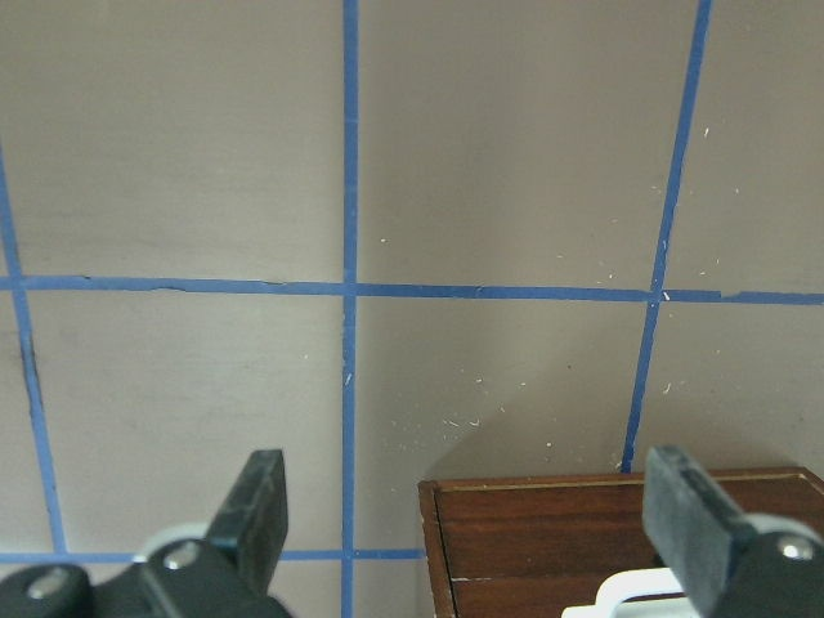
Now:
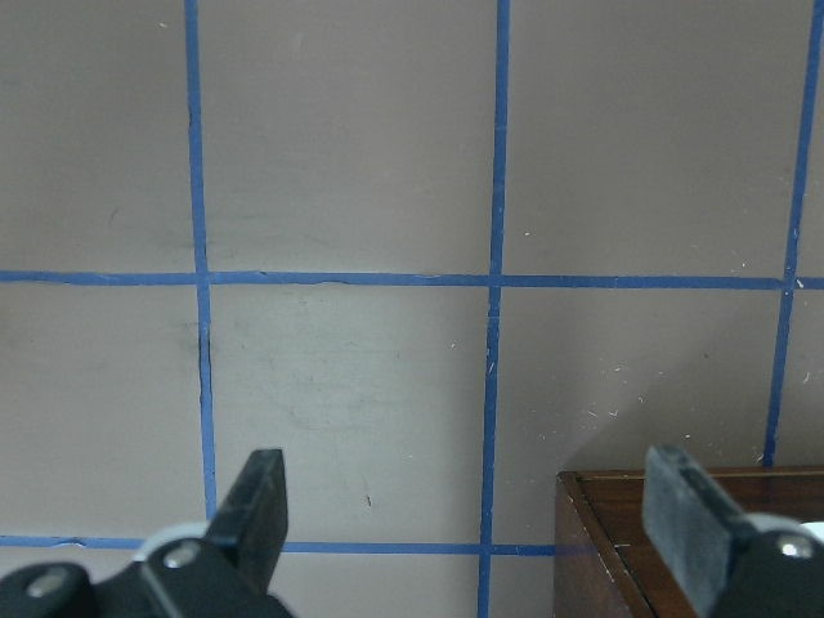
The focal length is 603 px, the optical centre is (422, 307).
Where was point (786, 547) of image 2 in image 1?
on the gripper
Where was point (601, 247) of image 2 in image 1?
[463, 256]
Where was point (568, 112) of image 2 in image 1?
[427, 107]
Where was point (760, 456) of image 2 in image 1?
[618, 463]
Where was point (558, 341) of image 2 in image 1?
[417, 352]
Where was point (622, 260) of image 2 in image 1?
[485, 270]
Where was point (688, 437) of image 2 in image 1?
[549, 445]
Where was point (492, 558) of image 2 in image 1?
[354, 562]
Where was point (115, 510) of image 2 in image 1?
out of view
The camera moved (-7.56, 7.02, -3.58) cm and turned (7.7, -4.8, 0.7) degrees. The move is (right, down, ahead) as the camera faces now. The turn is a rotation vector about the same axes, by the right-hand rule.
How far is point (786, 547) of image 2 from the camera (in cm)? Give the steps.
Same point in image 1: it moves with the camera, so can't triangulate
Estimated depth ≈ 9.8 cm
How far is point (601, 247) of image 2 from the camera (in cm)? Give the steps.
Same point in image 1: (463, 256)
Lens distortion: small
With the camera's turn undone = (463, 256) rotated by (-7.7, 4.8, -0.7) degrees = (514, 336)
Disparity in y = 336 − 247 = 89 px
Pixels from centre = 336 − 307 = 29 px
Depth = (focal length × move down − pixels from centre × move ahead) ÷ disparity = (603 × 7.02 − 29 × (-3.58)) ÷ 89 = (4233.06 − (-103.82)) ÷ 89 = 4336.88 ÷ 89 = 48.7 cm
